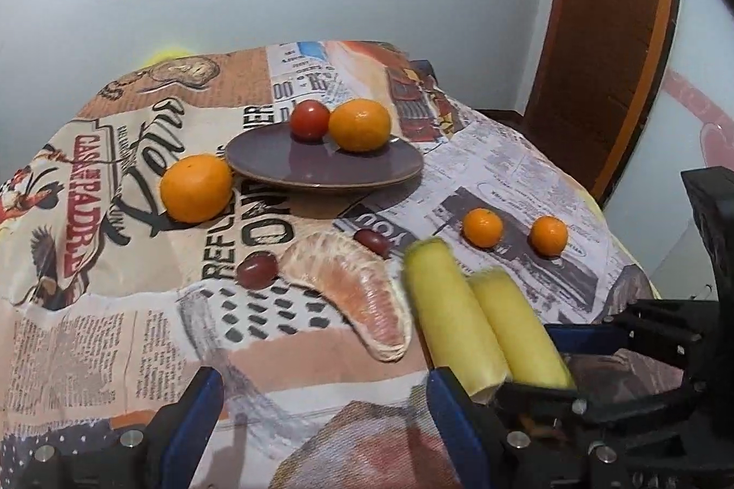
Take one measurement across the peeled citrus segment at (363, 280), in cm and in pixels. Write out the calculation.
Physical size ~ 4.2 cm
Opposite edges: (338, 310), (382, 259)
Size in the image = sqrt((382 - 338)**2 + (310 - 259)**2) = 67 px
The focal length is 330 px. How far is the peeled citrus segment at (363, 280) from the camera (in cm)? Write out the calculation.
Distance = focal length * physical size / size in the image = 330 * 4.2 / 67 = 20.7 cm
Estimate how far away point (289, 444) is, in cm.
14.4
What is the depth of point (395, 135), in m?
0.37
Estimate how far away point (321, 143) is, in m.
0.35
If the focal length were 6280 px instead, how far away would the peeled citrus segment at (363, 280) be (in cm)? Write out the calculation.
Distance = focal length * physical size / size in the image = 6280 * 4.2 / 67 = 393.7 cm
